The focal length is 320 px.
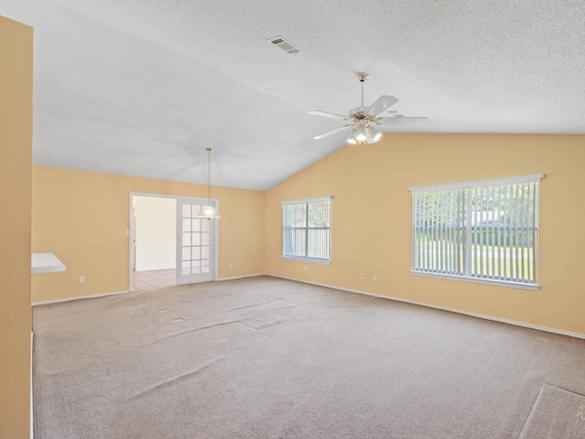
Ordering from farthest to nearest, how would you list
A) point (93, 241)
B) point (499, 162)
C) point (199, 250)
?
point (199, 250) > point (93, 241) > point (499, 162)

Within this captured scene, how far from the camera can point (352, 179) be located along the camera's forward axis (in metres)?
6.55

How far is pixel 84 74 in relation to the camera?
3450 millimetres

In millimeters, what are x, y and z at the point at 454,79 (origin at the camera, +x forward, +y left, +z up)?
(2624, -1376, 1182)

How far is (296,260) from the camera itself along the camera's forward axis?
789cm

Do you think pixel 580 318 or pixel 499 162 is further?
pixel 499 162

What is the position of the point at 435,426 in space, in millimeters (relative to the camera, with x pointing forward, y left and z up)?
(2146, -988, -1424)

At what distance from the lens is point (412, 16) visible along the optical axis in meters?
1.81

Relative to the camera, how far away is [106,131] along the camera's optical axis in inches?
189

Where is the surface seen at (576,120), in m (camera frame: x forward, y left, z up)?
(3.20, -2.98, 1.04)

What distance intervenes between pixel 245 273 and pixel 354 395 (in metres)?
6.17

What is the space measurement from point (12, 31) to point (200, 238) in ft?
21.1

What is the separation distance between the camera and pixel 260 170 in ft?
24.0

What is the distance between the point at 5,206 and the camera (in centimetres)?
163

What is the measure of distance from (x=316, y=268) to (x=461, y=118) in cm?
449

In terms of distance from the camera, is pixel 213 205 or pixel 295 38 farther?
pixel 213 205

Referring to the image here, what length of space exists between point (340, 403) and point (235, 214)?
20.7 feet

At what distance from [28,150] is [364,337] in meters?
3.64

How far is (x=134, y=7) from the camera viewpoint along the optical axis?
7.50 feet

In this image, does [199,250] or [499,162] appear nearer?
[499,162]

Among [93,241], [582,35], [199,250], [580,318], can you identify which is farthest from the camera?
[199,250]

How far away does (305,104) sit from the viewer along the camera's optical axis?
4218 millimetres

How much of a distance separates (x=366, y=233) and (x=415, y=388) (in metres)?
3.80
